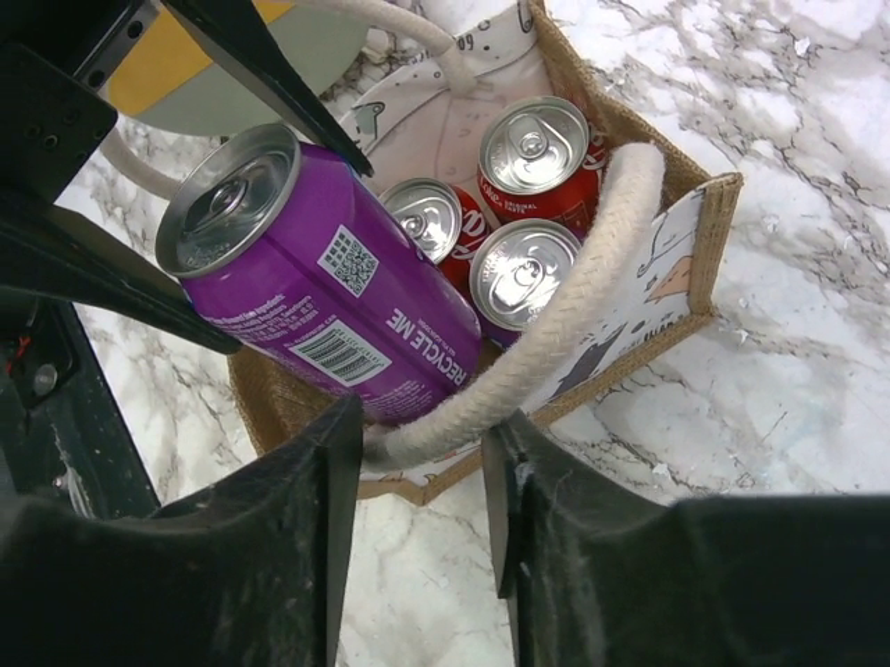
L/R offset to the handle at (570, 299) (inches): right: 1.2
